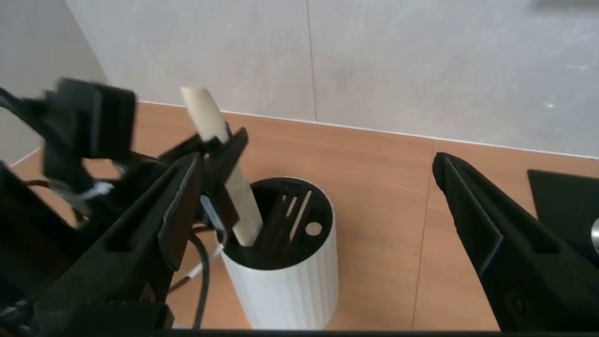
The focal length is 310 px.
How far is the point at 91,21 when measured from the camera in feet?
3.034

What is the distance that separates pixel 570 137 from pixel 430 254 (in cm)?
46.6

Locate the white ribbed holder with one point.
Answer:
(281, 276)

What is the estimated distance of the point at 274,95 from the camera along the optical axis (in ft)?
2.876

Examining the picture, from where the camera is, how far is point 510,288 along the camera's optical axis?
0.079 meters

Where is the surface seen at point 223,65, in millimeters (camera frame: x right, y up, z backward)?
(-212, 291, -866)

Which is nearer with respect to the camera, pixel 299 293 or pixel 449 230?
pixel 299 293

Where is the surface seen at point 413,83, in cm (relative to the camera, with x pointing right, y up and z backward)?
(27.4, 19.8, -72.0)

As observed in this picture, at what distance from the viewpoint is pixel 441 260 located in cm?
52.0

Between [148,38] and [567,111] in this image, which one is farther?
[148,38]

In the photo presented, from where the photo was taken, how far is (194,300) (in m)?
0.509

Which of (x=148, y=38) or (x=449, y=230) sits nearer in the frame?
(x=449, y=230)

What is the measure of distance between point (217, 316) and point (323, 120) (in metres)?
0.577

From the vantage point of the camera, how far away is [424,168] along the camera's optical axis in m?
0.696

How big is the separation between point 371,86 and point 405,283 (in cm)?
47.1

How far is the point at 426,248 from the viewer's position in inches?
21.27

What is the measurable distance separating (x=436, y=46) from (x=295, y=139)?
0.406 meters

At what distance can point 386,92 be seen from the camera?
756mm
